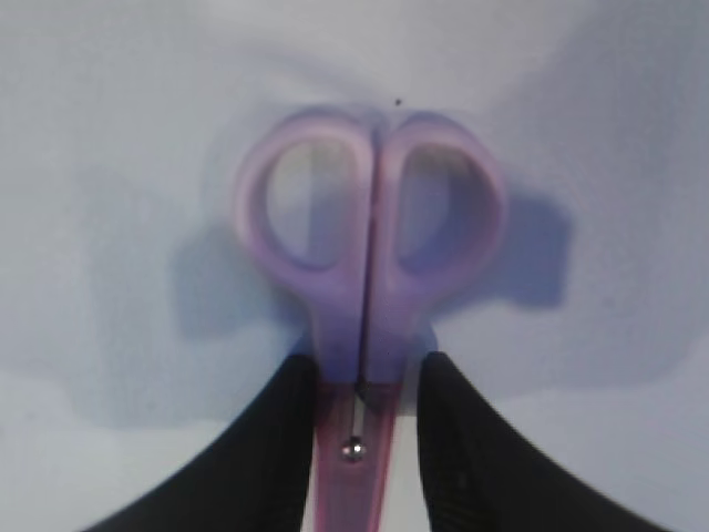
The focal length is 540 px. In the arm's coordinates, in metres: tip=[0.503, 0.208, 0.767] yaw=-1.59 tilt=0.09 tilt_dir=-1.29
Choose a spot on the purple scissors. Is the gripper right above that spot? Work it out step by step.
Purple scissors: pixel (368, 302)
Where the gripper would land: (365, 391)
Gap right in the image ≈ 0.000 m
Gap up in the image ≈ 0.022 m
Image right, in the arm's axes = (cos(yaw), sin(yaw)) = (cos(-1.59), sin(-1.59)) = (-0.019, -1.000)
Image up, in the arm's axes = (-sin(yaw), cos(yaw)) = (1.000, -0.019)
Move = gap right · image right + gap up · image up = 0.000 · (-0.019, -1.000) + 0.022 · (1.000, -0.019) = (0.022, 0.000) m
Target = tip + move = (0.503, 0.208) + (0.022, 0.000) = (0.525, 0.208) m
Length of the move = √(0.022² + 0.000²) = 0.022 m
Lined up (within 0.02 m)? 0.022 ≥ 0.02, so no
